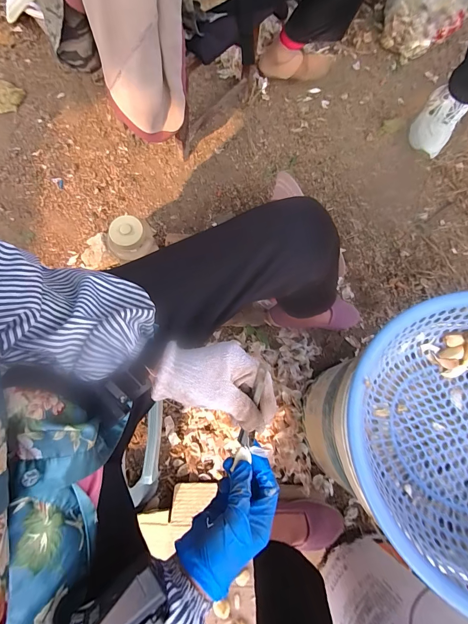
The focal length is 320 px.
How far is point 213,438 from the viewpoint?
2.432 feet

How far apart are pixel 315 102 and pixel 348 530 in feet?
3.867

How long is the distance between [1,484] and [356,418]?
0.365 meters

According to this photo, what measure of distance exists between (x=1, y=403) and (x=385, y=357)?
476 mm

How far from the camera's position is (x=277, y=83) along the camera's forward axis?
974 millimetres

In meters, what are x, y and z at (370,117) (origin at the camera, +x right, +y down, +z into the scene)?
(0.430, -0.621, 0.975)

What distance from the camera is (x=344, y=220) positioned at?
2.963 ft

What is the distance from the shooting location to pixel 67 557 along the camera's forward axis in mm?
288

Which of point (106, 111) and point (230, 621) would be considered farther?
point (106, 111)

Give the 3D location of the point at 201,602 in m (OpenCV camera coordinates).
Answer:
(-0.031, 0.255, 0.304)

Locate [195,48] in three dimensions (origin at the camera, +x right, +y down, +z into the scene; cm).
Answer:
(-8.2, -56.4, 62.1)

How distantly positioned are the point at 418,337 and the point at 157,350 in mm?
386

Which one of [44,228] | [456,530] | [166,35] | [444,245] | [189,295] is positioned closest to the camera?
[189,295]

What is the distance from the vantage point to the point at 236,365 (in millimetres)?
340

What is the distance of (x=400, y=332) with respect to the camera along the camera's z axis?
440 millimetres

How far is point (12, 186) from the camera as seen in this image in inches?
33.13

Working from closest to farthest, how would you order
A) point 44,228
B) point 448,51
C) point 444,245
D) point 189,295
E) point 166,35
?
point 189,295
point 166,35
point 44,228
point 444,245
point 448,51

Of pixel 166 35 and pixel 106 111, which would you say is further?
pixel 106 111

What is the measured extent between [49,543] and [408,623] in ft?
1.675

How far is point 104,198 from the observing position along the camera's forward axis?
2.791 feet

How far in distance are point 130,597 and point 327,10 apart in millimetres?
1136

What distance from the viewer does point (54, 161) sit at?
0.863 meters

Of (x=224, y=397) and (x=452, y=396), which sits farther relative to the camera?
(x=452, y=396)
